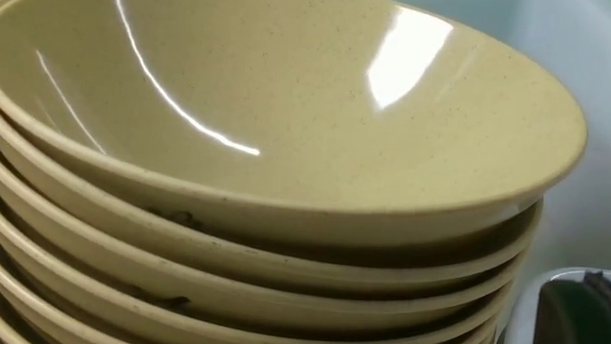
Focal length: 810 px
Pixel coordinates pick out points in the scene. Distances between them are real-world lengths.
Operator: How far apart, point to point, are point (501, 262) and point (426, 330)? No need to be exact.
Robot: About 3 cm.
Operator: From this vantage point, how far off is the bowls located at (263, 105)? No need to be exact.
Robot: About 39 cm.
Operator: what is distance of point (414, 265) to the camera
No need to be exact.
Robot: About 25 cm.
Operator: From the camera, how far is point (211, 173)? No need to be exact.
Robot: About 37 cm.
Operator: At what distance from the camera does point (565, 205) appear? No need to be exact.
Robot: About 54 cm.
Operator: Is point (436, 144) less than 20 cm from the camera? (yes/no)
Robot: No.
